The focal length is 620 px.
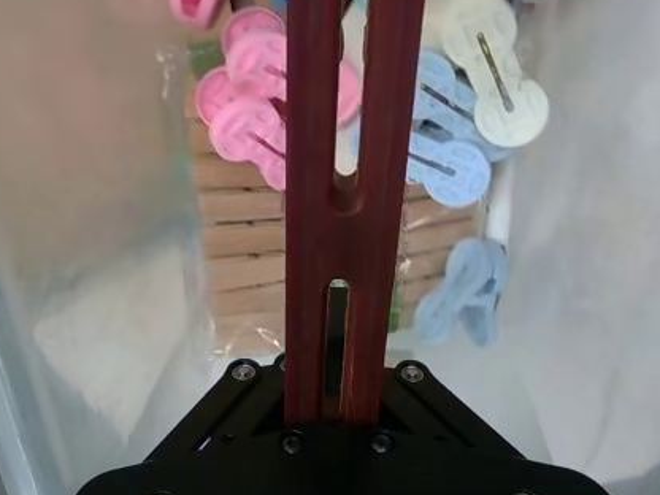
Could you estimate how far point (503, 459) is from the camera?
122 millimetres

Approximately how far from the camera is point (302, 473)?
117 millimetres

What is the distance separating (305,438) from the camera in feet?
0.409

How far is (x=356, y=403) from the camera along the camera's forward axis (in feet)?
0.437

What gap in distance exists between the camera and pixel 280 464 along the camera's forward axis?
11.9 cm

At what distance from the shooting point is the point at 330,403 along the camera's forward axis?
135 millimetres

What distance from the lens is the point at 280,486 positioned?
4.51 inches
